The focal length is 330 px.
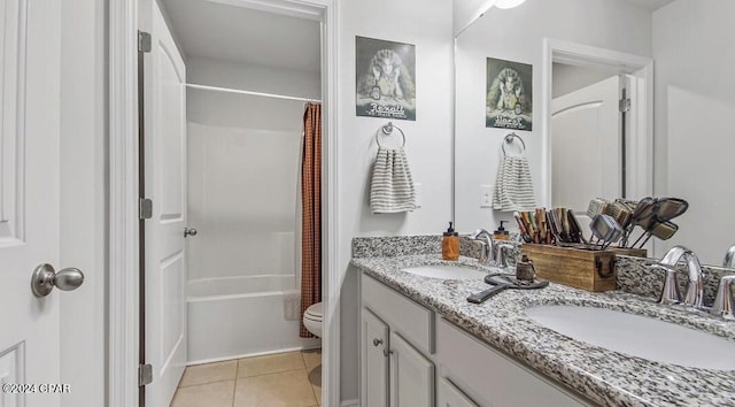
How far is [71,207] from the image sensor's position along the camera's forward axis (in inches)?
41.5

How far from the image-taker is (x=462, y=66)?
5.61 ft

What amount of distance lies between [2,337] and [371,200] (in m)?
1.23

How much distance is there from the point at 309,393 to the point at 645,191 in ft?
6.06

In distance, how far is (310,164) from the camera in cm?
248

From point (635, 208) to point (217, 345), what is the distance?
2.47m

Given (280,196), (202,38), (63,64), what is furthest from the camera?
(280,196)

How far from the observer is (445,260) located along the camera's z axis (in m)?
1.52

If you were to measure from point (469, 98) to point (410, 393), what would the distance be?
4.41 ft

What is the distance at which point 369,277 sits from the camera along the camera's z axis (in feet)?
4.66

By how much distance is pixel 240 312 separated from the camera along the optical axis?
7.93 ft

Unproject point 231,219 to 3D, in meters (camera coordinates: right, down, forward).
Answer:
(-1.13, 0.13, 2.77)

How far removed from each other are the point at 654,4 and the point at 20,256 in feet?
5.21

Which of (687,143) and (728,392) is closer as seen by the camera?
(728,392)

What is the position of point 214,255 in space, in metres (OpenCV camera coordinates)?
(-1.25, 0.43, 2.72)

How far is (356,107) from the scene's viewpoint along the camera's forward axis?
1606 mm

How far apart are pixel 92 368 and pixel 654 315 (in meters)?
1.70

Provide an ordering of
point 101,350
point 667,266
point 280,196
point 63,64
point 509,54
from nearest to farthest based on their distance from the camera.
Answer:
point 667,266 → point 63,64 → point 101,350 → point 509,54 → point 280,196

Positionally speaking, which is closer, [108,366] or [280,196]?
[108,366]

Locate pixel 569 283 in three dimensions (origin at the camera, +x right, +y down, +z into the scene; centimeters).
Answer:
(62, 24, 102)

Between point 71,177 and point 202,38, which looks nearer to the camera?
point 71,177

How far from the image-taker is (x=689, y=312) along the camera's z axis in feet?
2.43

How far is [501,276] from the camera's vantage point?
111 cm
